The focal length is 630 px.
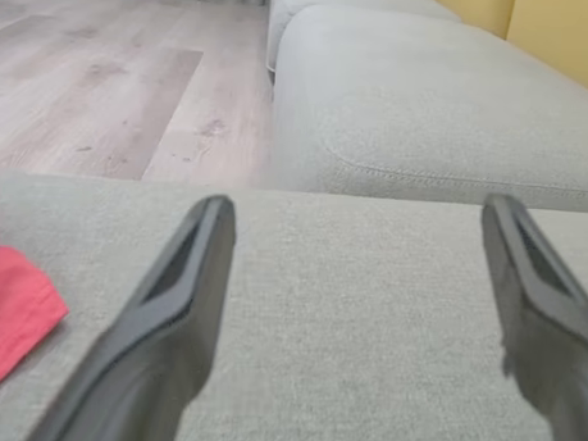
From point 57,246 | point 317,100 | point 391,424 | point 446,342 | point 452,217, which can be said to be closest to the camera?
point 391,424

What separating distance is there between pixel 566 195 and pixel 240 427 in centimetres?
53.4

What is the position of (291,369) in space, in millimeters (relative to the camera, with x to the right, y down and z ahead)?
(0, 67, 289)

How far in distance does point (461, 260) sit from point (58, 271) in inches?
9.27

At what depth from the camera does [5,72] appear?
1847 mm

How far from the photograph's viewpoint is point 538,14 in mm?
1452

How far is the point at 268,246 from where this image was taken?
38.5 cm

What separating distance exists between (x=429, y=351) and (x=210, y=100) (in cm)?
163.0

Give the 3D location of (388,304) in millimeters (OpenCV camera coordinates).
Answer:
(52, 45, 340)

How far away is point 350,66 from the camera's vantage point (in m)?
0.954

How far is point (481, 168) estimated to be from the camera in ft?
2.205

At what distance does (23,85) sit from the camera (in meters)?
1.763

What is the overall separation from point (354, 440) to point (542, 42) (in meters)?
1.381

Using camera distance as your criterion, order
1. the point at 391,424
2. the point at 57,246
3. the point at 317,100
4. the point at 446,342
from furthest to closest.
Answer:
1. the point at 317,100
2. the point at 57,246
3. the point at 446,342
4. the point at 391,424

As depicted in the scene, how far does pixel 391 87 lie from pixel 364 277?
1.759 feet

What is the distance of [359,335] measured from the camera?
31.6 cm

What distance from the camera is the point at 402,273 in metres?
0.372

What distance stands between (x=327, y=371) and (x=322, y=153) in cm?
43.9

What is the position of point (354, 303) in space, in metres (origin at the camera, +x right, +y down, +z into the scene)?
(0.033, 0.044, 0.340)

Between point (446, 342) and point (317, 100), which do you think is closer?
point (446, 342)

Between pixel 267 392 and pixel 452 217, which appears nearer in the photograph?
pixel 267 392

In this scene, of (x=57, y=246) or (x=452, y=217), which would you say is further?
(x=452, y=217)

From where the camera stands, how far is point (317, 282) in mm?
355
